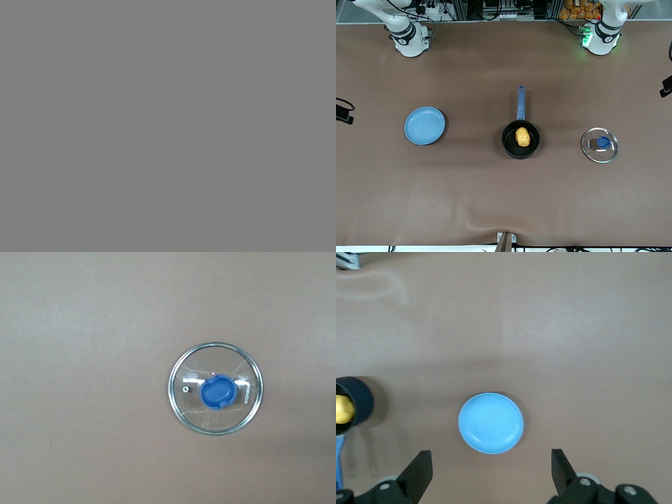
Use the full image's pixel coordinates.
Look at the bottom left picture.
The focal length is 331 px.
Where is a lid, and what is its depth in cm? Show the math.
Location: (214, 388)
Edges: (169, 388), (262, 388)
Size in pixels = 262 - 169 = 93 px
Physical size ≈ 17.3 cm
Distance from the camera = focal length * physical size / size in pixels = 331 * 17.3 / 93 = 61.6 cm
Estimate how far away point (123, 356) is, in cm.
59.7
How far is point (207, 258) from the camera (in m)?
0.578
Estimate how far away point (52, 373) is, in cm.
59.6
